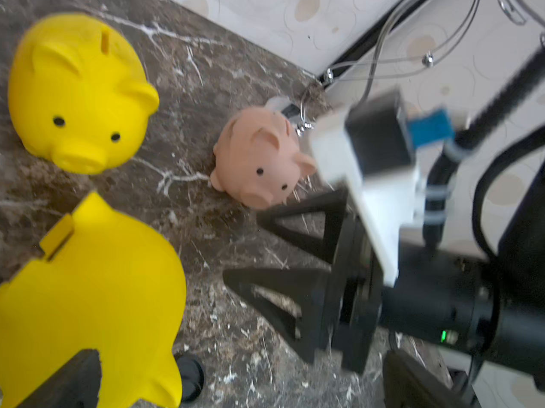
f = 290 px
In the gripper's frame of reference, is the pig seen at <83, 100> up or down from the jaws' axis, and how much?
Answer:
up: 2.3 in
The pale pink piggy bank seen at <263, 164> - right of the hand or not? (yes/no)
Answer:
yes
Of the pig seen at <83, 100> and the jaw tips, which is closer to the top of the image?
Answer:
the pig seen at <83, 100>
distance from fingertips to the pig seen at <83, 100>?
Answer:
approx. 7.3 in
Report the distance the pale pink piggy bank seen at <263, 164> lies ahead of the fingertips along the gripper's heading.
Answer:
approx. 9.0 in
